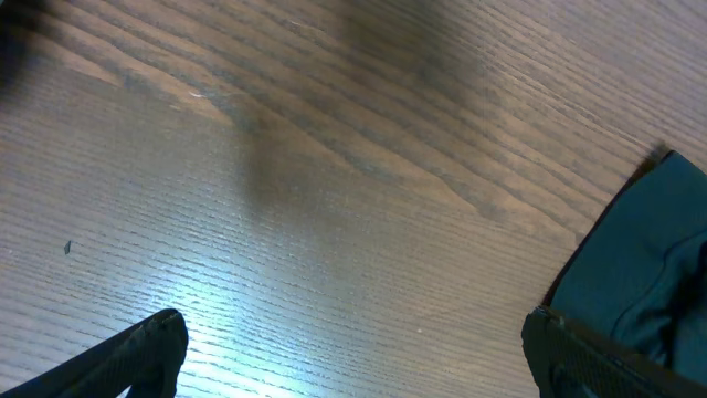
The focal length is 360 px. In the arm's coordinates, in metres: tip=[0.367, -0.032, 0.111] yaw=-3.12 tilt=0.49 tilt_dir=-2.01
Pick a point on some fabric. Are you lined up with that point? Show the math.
Fabric: at (632, 287)
Spot straight below the gripper: (306, 253)
Offset right in the picture: about 0.234 m
Offset up in the picture: about -0.030 m
Picture right, in the arm's axes = (cos(yaw), sin(yaw)) = (cos(-3.12), sin(-3.12)) = (-1.000, -0.022)
Picture up, in the arm's axes = (-sin(yaw), cos(yaw)) = (0.022, -1.000)
Move = offset right * picture right + offset up * picture up = 0.234 * (-1.000, -0.022) + (-0.030) * (0.022, -1.000) = (-0.235, 0.025) m
Target = tip + move = (0.367, -0.032) + (-0.235, 0.025) = (0.132, -0.007) m
Length of the move = sqrt((-0.235)^2 + 0.025^2) = 0.236 m
Lined up (within 0.02 m)? 0.236 >= 0.02, so no
